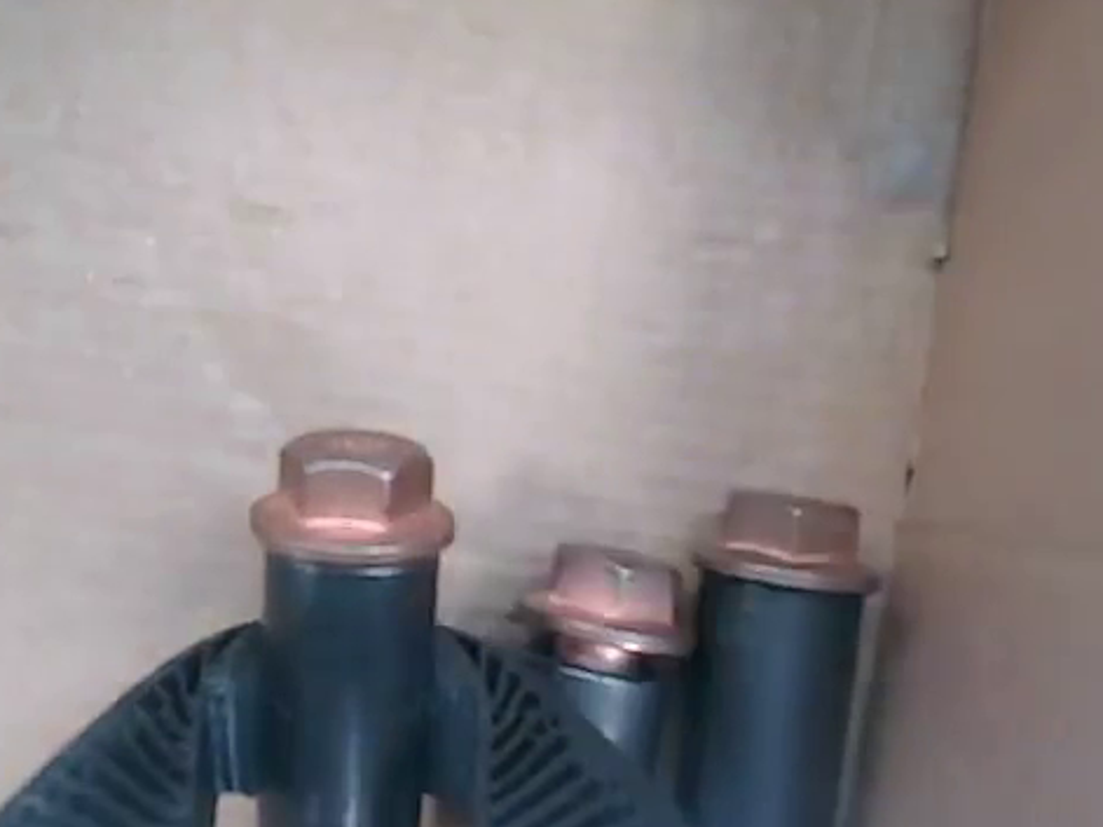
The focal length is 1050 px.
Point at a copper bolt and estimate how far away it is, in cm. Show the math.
Pixel: (778, 540)
Edge pixels: (786, 584), (799, 498)
Size in the image = sqrt((799 - 786)**2 + (584 - 498)**2) = 87 px
Physical size ~ 1.1 cm
Depth = focal length * physical size / size in the image = 1050 * 1.1 / 87 = 13.3 cm
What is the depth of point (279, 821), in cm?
11.4
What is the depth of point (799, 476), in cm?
14.3
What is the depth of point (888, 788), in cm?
14.1
